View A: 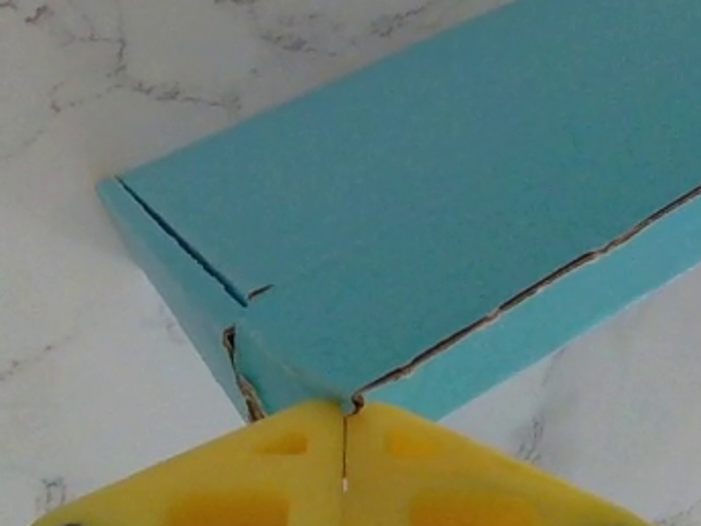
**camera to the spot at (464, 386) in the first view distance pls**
10.5 centimeters.

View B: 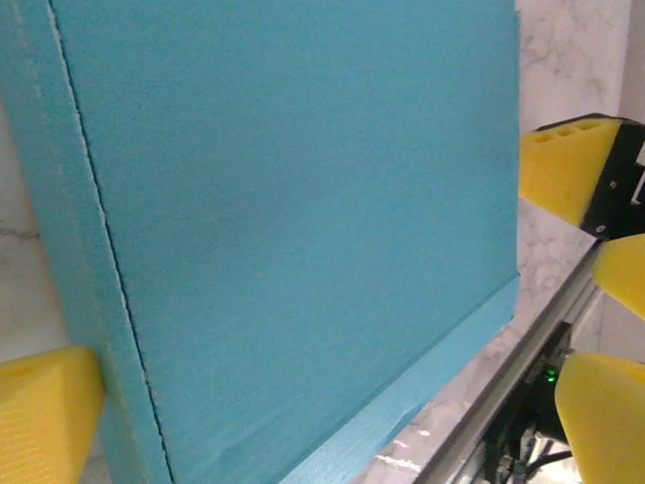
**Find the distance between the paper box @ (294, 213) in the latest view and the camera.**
11.7 centimeters.

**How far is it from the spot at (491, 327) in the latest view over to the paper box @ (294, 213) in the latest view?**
14.1 centimeters.

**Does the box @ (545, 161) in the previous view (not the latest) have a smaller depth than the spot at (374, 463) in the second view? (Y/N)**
Y.

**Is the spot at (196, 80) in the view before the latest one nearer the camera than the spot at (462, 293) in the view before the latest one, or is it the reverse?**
The spot at (462, 293) in the view before the latest one.

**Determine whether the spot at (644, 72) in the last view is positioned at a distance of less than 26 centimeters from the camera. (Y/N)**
N.

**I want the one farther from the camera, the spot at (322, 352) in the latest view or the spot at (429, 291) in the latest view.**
The spot at (429, 291) in the latest view.

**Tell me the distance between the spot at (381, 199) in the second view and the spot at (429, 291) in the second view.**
4.7 centimeters.

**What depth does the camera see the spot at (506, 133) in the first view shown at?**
15.6 centimeters.

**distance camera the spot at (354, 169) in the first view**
16.3 centimeters.

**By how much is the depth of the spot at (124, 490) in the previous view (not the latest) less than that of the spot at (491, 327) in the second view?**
14.4 centimeters.

